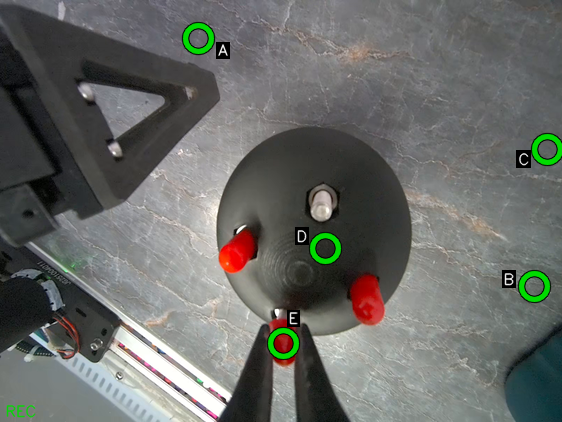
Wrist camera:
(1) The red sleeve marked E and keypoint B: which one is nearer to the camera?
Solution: The red sleeve marked E.
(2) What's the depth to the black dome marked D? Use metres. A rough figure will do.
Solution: Around 0.10 metres.
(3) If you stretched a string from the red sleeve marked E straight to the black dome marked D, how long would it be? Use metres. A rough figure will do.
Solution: Around 0.04 metres.
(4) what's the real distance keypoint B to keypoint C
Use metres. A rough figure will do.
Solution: Around 0.11 metres.
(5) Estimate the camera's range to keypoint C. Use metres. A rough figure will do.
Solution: Around 0.18 metres.
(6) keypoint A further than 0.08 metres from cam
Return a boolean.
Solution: True
